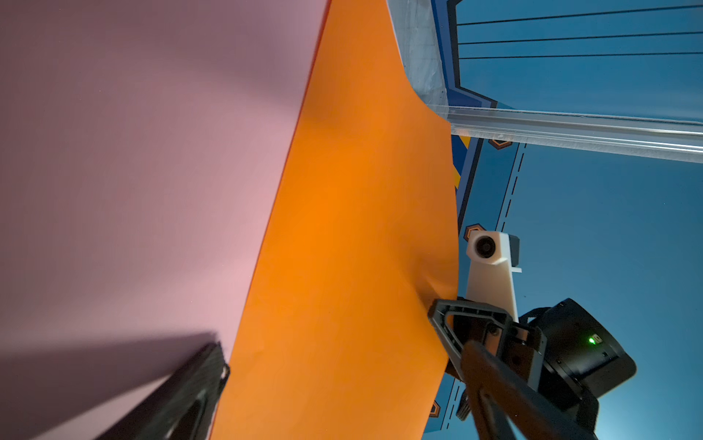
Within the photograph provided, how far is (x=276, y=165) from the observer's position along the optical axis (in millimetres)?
102

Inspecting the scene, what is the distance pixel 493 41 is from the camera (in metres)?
0.30

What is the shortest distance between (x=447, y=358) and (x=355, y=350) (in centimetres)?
11.0

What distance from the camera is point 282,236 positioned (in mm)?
110

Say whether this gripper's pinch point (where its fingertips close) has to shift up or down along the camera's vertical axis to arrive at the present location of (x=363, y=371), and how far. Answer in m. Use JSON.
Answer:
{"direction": "down", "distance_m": 0.052}

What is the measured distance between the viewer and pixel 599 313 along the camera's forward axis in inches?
17.62

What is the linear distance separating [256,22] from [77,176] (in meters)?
0.06

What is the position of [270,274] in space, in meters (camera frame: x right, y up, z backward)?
(-0.033, -0.024, -0.110)

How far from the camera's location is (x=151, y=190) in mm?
65

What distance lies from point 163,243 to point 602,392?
0.36 meters

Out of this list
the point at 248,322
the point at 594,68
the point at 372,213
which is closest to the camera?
the point at 248,322

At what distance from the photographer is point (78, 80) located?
0.160 ft

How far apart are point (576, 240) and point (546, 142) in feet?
0.60

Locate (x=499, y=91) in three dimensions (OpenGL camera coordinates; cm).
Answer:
(26.6, 19.9, -41.9)

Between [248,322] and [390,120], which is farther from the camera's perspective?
[390,120]

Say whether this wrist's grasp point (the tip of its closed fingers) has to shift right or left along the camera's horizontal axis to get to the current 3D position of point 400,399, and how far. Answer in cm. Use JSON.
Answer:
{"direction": "right", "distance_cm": 4.5}

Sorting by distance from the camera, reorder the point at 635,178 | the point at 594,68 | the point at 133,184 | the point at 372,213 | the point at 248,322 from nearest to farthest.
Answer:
the point at 133,184 < the point at 248,322 < the point at 372,213 < the point at 594,68 < the point at 635,178

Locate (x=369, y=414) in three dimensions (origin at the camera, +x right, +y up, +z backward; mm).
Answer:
(19, -135, -180)

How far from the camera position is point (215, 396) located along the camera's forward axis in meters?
0.09

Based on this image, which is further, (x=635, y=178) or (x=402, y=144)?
(x=635, y=178)

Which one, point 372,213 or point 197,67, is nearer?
point 197,67

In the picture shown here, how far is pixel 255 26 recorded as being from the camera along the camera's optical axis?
7.9cm

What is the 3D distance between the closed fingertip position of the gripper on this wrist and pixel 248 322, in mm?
44

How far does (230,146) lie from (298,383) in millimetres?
123

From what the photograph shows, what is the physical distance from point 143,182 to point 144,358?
0.163 ft

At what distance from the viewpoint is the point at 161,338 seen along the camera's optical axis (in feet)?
0.25

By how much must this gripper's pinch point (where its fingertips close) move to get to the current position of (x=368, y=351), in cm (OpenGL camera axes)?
(1.7, -3.9, -8.0)
